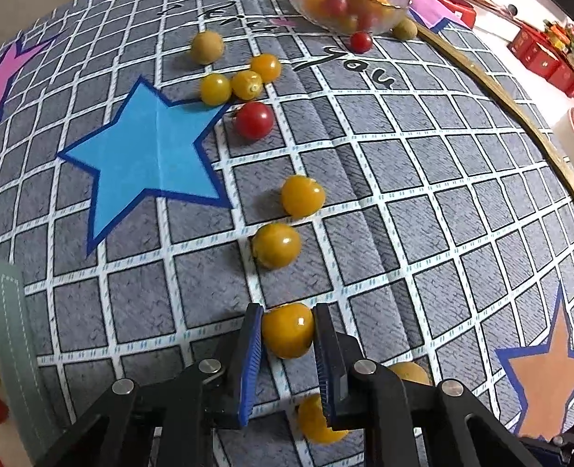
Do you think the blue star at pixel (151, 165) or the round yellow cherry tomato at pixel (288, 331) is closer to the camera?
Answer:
round yellow cherry tomato
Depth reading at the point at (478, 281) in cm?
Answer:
14.6
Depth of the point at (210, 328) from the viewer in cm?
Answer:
12.5
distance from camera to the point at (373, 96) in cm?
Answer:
18.8
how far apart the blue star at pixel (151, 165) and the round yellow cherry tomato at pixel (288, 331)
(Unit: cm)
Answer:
12.0
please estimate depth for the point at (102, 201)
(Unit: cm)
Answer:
14.1
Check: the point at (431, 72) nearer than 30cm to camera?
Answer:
Yes
